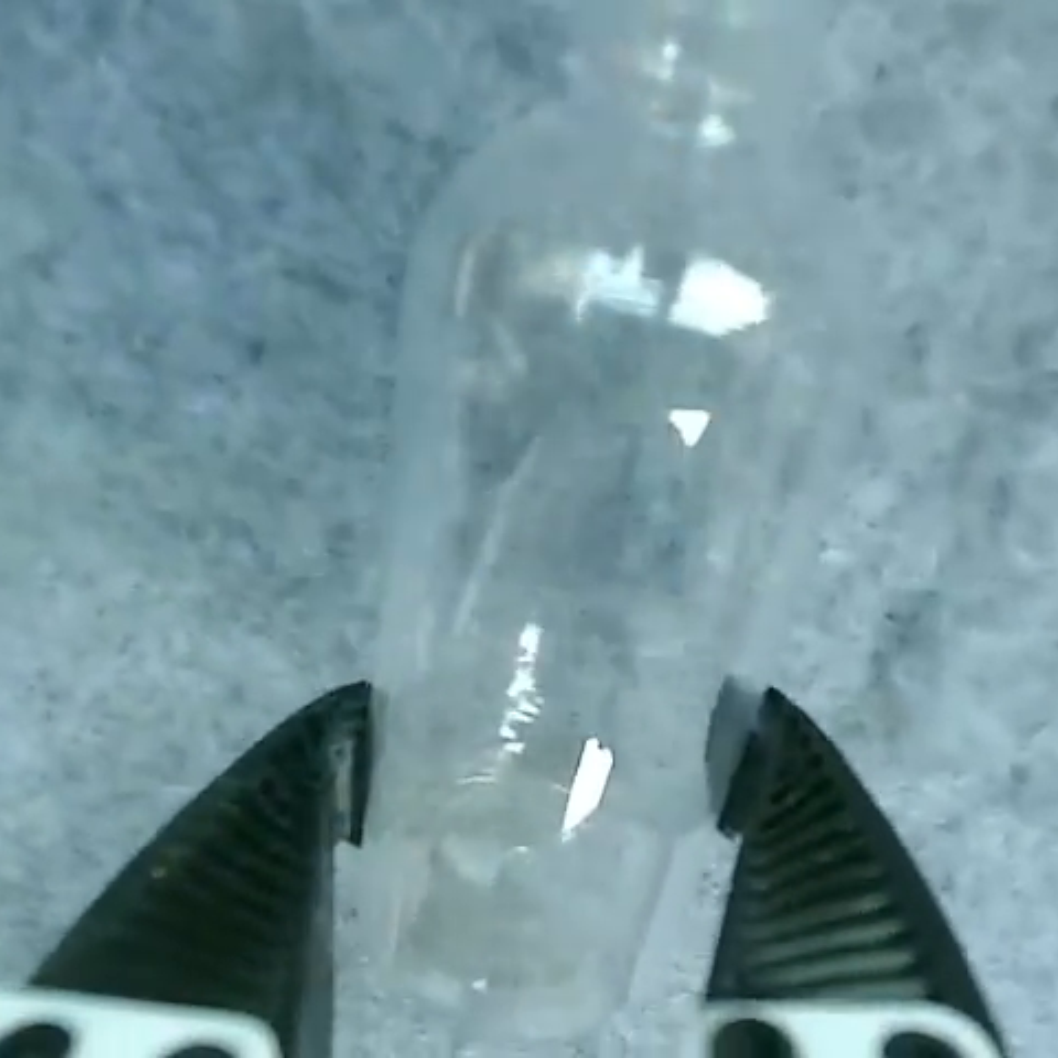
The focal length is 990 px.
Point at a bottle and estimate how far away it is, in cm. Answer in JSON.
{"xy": [633, 380], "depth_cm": 11.4}
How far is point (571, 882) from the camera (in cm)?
14.0
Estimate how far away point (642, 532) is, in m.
0.121
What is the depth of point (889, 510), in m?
0.129
